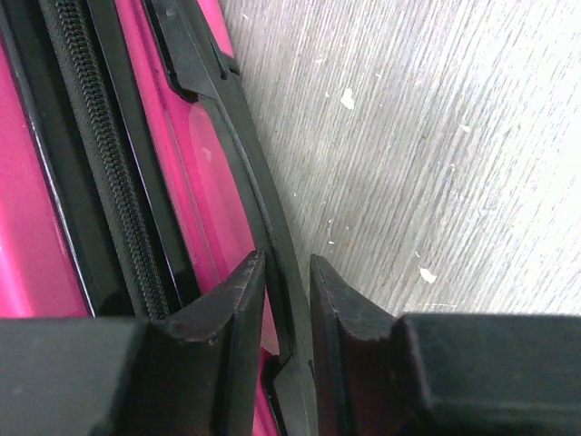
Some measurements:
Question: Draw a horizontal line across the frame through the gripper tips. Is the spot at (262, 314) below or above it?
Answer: below

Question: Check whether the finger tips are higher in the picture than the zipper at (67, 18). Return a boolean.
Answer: false

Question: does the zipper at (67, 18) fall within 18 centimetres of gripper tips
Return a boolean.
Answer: true

